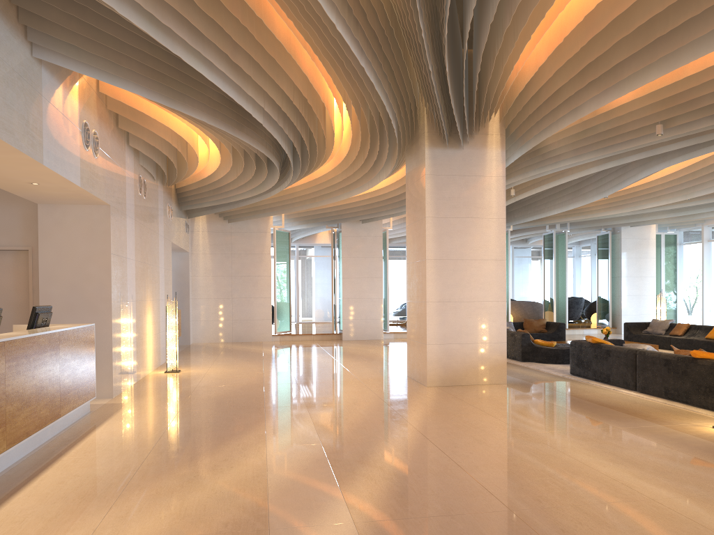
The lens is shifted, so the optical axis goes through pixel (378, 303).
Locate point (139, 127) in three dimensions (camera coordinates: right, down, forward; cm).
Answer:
(-358, -263, 924)

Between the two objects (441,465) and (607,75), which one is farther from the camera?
(607,75)

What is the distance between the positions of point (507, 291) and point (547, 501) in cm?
1630

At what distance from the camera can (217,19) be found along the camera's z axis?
5.37 metres

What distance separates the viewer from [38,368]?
5.56m

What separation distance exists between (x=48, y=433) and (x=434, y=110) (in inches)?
241

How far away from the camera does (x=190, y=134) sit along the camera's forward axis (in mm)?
10424

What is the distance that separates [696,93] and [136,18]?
21.0 ft

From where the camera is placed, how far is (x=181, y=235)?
1576 centimetres

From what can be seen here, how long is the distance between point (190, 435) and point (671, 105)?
7046mm

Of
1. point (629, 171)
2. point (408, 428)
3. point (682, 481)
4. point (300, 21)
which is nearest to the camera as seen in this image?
point (682, 481)

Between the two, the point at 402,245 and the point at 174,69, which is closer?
the point at 174,69

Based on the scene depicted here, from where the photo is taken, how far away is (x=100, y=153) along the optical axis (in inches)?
308

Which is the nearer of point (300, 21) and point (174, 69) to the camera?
point (300, 21)

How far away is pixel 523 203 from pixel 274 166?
27.2 ft

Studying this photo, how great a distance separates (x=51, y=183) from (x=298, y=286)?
1901 cm

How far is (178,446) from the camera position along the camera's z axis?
18.5 ft

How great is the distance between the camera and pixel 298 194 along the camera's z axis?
48.8 feet

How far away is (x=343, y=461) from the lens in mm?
5074

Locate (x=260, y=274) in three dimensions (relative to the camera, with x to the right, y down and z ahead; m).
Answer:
(-3.50, -0.84, 18.34)

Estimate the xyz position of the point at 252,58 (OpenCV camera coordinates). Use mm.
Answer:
(-1328, -2592, 6536)

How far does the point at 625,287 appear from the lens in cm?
2025

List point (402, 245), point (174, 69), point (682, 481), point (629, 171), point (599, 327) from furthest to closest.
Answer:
point (402, 245), point (599, 327), point (629, 171), point (174, 69), point (682, 481)
